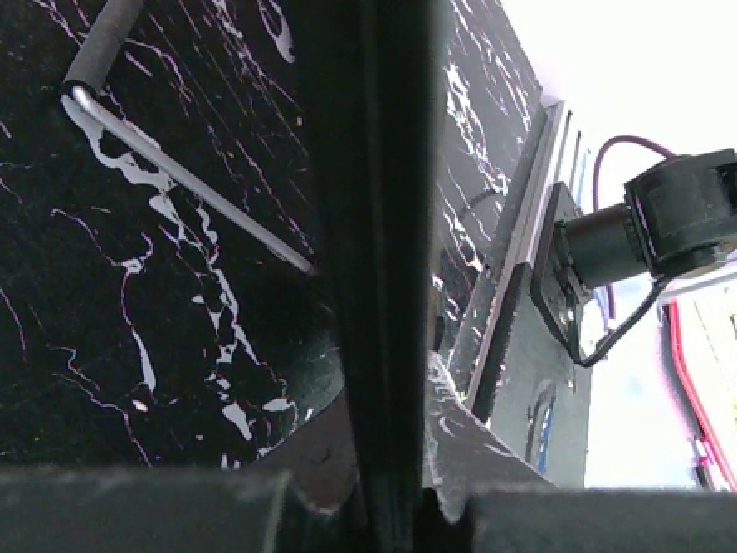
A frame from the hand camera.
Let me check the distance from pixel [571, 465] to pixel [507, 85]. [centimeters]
36cm
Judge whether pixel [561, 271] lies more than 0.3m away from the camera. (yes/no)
yes
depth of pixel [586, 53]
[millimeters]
748mm
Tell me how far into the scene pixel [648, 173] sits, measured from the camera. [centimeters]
49cm
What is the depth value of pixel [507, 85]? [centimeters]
61cm
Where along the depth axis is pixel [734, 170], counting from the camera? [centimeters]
47cm
